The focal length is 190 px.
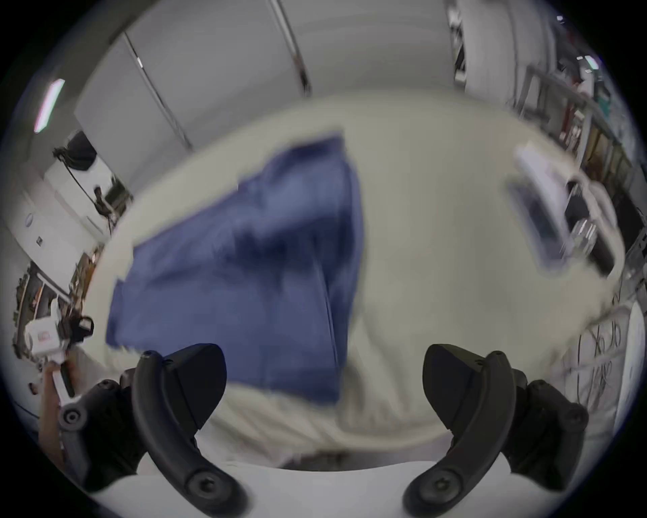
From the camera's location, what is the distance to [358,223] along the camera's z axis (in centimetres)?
22.6

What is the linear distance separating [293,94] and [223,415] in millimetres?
1564

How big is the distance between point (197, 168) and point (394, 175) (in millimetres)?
609

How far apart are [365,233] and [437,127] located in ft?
1.100

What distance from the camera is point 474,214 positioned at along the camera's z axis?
0.191 metres

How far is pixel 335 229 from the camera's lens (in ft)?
0.749

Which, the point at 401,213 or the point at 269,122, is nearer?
the point at 401,213

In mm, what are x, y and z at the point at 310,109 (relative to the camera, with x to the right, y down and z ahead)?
(-42, -502, 514)

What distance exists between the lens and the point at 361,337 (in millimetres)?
170

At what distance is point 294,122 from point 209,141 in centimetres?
117.3

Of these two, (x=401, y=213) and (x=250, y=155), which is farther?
(x=250, y=155)

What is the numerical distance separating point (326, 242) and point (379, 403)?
18.0cm

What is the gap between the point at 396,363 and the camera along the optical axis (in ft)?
0.493

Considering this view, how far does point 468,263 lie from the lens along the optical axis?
0.549 ft

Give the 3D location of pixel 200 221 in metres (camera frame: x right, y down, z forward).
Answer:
(-0.227, -0.070, 0.305)

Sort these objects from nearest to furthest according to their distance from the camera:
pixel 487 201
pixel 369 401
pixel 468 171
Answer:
pixel 369 401 → pixel 487 201 → pixel 468 171

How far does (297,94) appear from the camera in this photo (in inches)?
39.33

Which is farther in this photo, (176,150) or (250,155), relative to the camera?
(176,150)

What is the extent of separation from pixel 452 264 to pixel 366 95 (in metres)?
0.669

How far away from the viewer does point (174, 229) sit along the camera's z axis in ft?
1.059

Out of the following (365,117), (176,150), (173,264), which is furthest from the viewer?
(176,150)

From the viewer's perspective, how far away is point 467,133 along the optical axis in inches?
11.10

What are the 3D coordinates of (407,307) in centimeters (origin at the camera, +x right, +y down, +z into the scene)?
(8.0, 4.6, 16.7)
